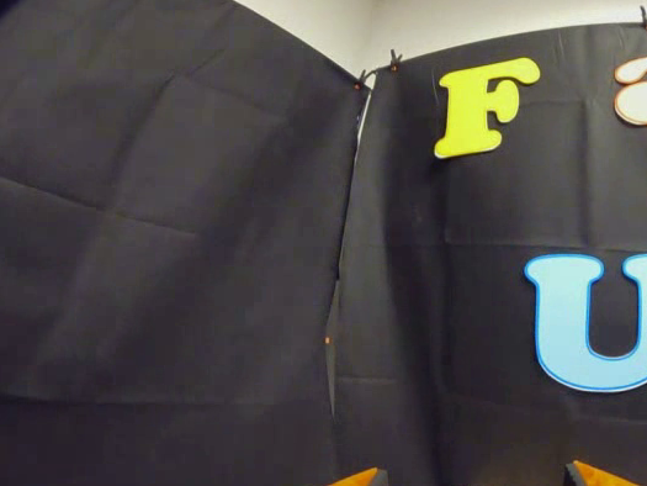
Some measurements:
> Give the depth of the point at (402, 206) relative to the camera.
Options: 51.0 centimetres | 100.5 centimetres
100.5 centimetres
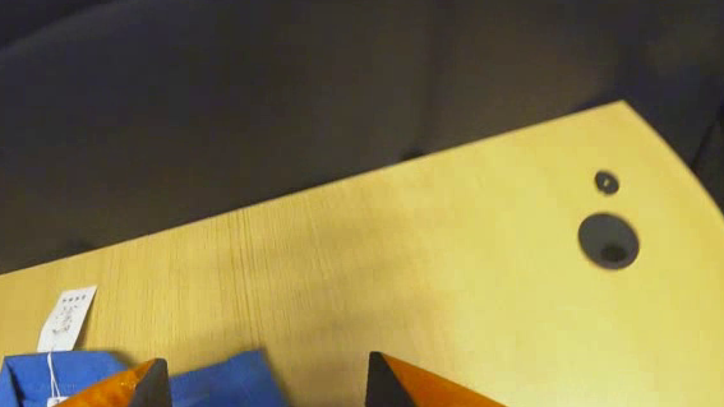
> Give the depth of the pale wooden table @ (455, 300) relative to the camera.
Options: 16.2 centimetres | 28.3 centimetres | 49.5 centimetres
28.3 centimetres
